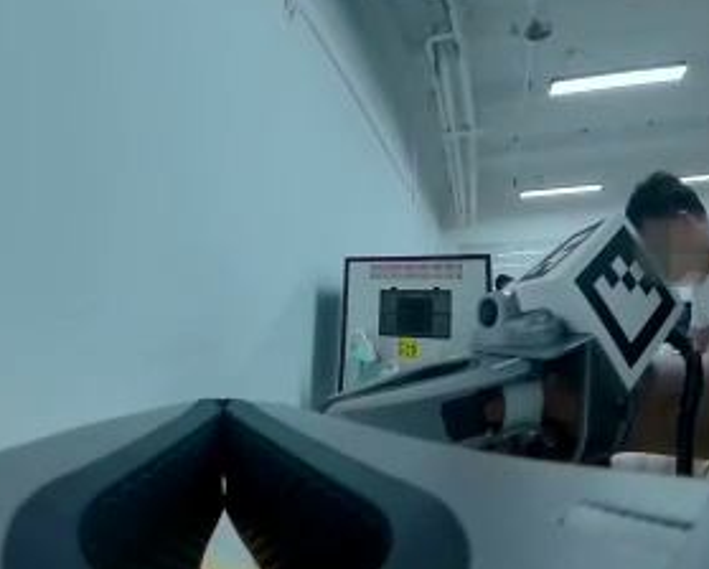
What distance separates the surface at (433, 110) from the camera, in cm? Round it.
431 cm

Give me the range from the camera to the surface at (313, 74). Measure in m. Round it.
1.33 m

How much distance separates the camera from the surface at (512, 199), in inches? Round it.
261 in

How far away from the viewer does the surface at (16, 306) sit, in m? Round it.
0.35 m

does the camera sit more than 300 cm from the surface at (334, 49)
no

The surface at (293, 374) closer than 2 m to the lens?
yes

